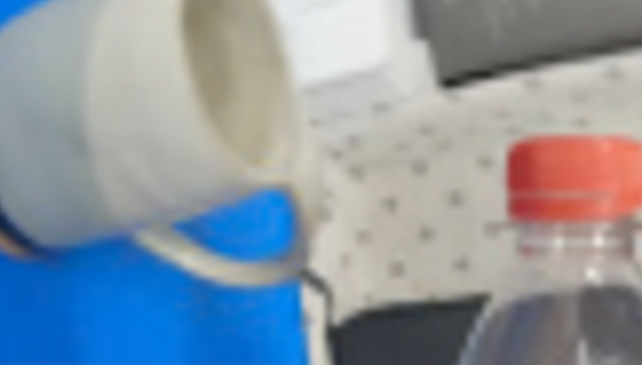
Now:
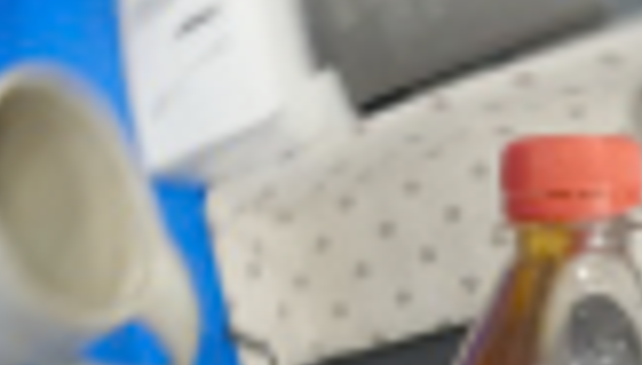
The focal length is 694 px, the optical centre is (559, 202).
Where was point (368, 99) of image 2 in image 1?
[455, 74]
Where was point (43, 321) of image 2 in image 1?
[206, 161]
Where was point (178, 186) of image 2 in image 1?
hidden
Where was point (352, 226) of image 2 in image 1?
[423, 190]
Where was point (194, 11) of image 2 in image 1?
out of view
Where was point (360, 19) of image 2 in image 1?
out of view
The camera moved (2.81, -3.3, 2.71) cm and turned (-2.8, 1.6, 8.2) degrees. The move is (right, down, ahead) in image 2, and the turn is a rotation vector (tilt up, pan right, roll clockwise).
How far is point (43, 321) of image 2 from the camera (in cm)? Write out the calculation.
Match in image 1: (206, 161)
Lens distortion: too large to triangulate
Depth ~ 12.8 cm
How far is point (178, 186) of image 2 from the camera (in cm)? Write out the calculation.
Match in image 1: hidden, so can't triangulate
Depth ~ 36.5 cm
